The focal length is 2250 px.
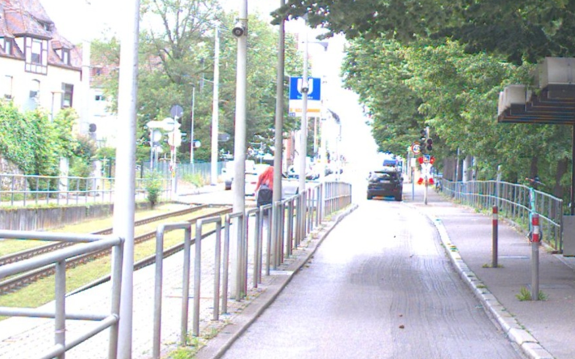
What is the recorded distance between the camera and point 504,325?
73.4 ft

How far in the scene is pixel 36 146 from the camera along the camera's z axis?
77321 mm

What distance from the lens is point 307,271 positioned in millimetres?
31328

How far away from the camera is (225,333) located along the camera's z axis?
18967 mm

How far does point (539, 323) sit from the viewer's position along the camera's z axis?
71.1ft
